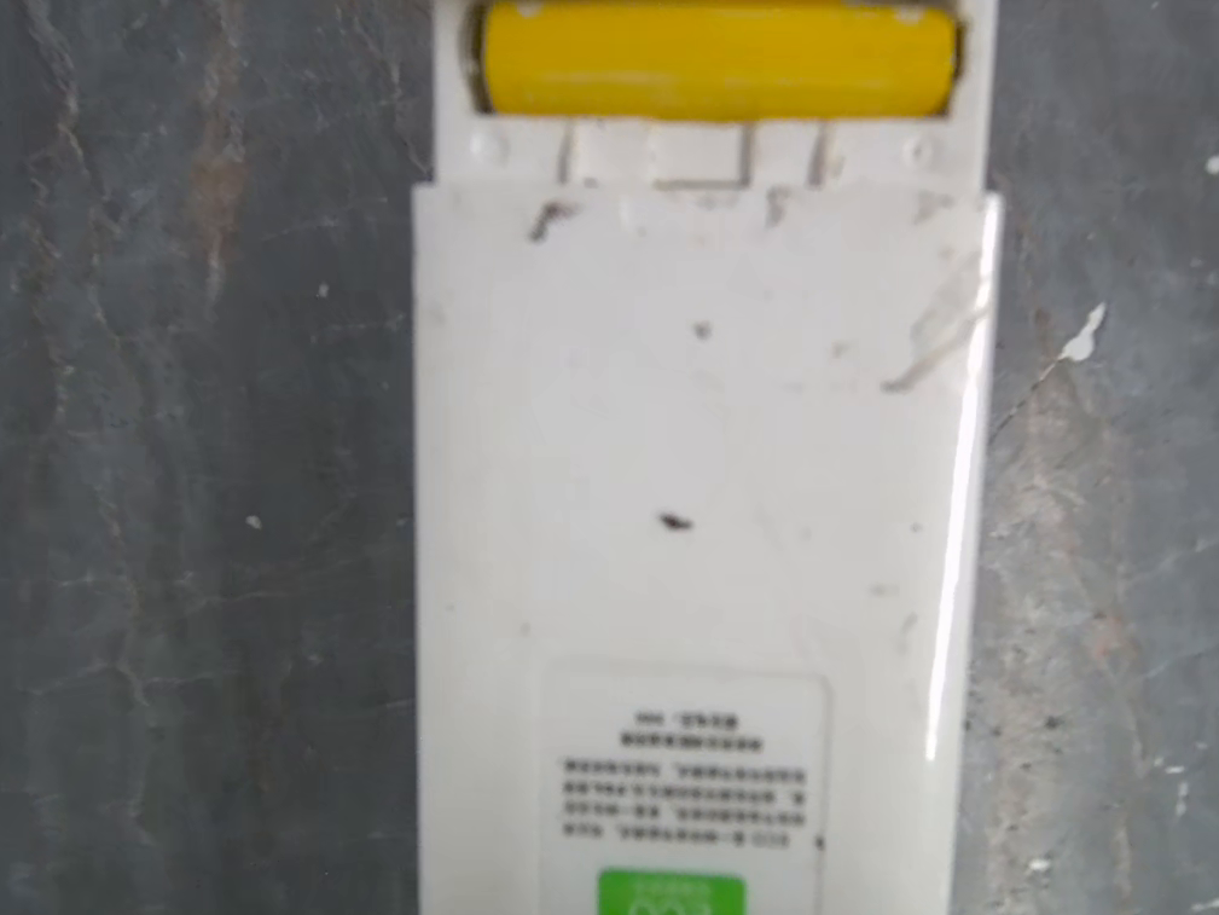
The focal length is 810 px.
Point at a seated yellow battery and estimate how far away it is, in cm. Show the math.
Pixel: (657, 62)
Opposite edges: (478, 59), (954, 66)
Size in the image = sqrt((954 - 478)^2 + (66 - 59)^2) = 476 px
Actual size: about 4.3 cm
Depth = focal length * actual size / size in the image = 810 * 4.3 / 476 = 7.3 cm
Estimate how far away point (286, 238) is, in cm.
16.9
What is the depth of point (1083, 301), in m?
0.186
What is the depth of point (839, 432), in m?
0.075
